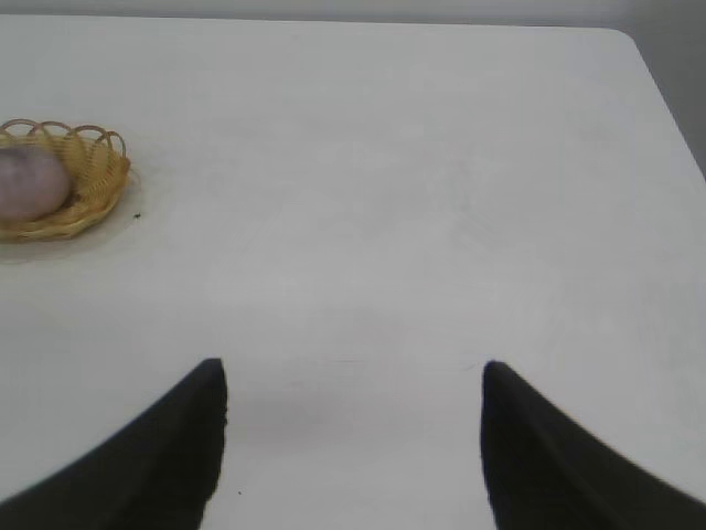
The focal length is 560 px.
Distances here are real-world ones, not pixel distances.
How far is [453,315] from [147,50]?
45.5 centimetres

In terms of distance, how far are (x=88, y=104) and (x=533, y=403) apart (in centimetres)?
57.0

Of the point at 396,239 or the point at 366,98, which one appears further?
the point at 366,98

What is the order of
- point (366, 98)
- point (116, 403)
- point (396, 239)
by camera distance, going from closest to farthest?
point (116, 403), point (396, 239), point (366, 98)

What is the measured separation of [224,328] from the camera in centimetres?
39.3

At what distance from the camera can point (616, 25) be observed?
69.0 centimetres

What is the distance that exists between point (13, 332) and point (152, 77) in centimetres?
31.0

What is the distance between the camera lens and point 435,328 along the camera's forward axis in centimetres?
39.4

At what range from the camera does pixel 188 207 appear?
47.0cm

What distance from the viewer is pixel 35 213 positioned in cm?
44.0

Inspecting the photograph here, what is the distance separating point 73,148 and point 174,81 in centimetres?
15.1

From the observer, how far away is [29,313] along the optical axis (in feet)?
1.31

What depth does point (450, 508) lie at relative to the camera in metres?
0.32

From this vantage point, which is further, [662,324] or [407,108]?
[407,108]

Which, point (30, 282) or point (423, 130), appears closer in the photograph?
point (30, 282)

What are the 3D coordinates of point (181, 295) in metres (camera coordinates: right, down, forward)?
(-0.127, 0.031, 0.411)

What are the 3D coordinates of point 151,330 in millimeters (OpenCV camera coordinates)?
(-141, 53, 392)

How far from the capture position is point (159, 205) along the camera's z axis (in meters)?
0.47

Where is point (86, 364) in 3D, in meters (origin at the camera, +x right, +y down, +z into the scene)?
(-0.177, 0.073, 0.375)

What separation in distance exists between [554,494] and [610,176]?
0.47 meters

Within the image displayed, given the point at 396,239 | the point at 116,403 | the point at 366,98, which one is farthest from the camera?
the point at 366,98

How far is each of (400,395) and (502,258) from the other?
0.14 metres

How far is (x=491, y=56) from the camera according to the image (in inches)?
24.53
